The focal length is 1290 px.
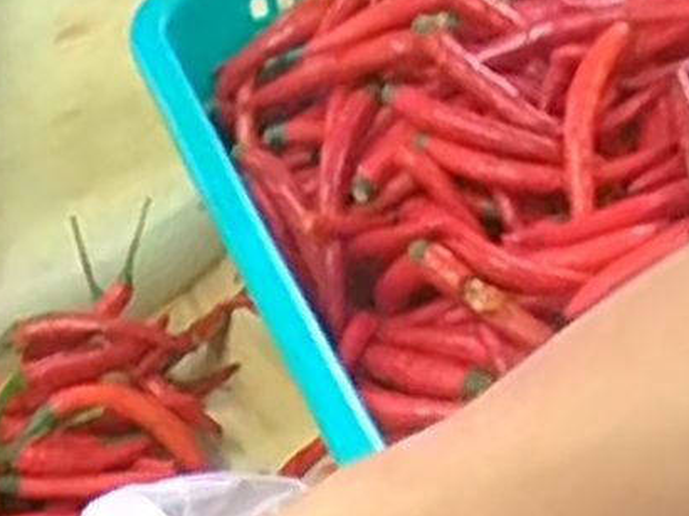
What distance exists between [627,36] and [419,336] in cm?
11.6

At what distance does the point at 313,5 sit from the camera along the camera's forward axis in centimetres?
47.8

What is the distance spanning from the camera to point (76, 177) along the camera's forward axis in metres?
0.52

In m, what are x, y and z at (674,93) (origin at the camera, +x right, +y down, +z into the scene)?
(0.101, -0.051, 0.405)

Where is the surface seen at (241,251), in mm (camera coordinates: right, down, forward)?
(-31, -2, 380)

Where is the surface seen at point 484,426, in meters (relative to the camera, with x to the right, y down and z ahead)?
(0.028, 0.033, 0.257)

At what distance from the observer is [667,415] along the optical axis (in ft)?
0.81

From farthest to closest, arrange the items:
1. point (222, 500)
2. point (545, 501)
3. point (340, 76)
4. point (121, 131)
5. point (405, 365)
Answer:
point (121, 131) → point (340, 76) → point (405, 365) → point (222, 500) → point (545, 501)

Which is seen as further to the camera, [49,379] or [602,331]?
[49,379]

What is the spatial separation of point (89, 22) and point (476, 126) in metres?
0.25

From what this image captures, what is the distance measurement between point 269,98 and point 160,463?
5.48 inches

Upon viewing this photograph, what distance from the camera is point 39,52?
1.893 feet

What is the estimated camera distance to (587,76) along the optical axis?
1.343 feet

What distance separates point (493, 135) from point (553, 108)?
0.03 meters

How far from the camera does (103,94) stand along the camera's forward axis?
54.8 cm

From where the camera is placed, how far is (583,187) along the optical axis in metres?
0.39

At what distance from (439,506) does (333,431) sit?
88mm

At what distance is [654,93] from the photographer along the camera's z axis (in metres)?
0.41

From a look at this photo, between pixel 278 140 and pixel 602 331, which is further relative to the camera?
pixel 278 140

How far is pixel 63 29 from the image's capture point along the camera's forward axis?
0.59m

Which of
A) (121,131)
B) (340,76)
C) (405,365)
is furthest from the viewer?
(121,131)

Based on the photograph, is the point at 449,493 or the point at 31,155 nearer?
the point at 449,493

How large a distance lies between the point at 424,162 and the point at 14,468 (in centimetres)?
16.4
